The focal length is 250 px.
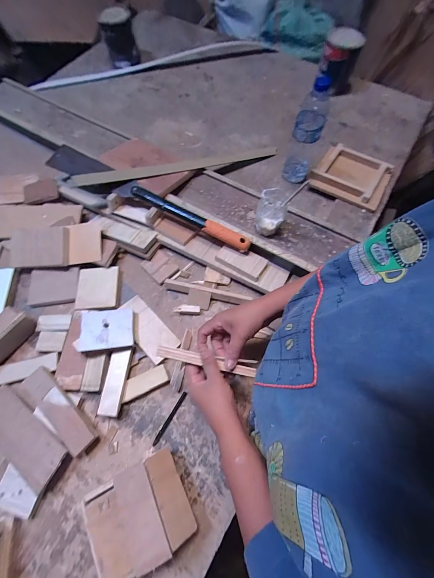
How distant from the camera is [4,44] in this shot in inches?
44.99

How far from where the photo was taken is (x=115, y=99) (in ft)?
2.873

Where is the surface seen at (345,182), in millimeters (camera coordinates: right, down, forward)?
(333, -277, 654)

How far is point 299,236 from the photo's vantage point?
604 millimetres

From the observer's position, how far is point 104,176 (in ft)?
1.961

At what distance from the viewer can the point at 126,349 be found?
0.499 m

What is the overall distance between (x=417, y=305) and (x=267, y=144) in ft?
2.375

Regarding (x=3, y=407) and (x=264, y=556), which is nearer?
(x=264, y=556)

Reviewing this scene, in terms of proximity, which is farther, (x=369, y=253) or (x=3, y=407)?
(x=3, y=407)

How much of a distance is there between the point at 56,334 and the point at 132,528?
375 mm

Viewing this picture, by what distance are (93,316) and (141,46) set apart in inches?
43.72

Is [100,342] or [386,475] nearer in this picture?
[386,475]

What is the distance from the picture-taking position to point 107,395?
47.8 cm

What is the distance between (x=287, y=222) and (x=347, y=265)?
0.366m

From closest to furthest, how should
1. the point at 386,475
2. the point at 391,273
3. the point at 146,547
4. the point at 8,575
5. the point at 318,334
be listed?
1. the point at 386,475
2. the point at 391,273
3. the point at 318,334
4. the point at 146,547
5. the point at 8,575

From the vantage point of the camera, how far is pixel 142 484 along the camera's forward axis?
0.370m

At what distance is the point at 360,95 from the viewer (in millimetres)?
834

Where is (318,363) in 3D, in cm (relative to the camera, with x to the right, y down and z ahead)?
(10.5, 7.7, 26.0)

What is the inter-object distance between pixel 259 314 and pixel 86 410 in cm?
38.0

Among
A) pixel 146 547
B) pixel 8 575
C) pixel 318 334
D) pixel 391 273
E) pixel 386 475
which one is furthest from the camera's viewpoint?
pixel 8 575

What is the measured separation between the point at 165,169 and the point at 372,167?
559 millimetres

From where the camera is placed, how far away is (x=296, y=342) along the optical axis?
302 mm

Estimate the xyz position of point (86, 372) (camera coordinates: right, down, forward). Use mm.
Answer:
(-259, 164, 498)
